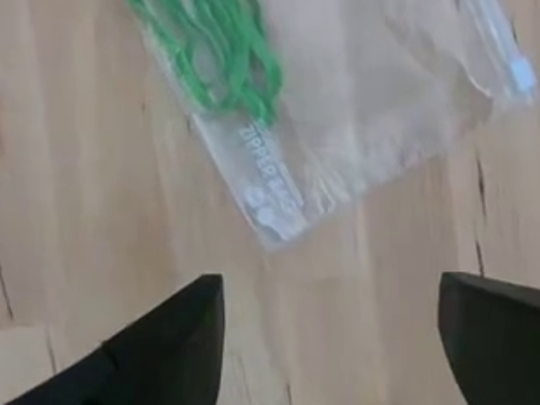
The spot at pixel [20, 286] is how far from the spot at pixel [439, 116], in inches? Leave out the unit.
7.8
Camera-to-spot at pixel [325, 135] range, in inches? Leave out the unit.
10.0
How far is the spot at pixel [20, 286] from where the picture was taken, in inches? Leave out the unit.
9.2
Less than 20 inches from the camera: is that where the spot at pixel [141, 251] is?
yes
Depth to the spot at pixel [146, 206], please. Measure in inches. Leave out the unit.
9.5
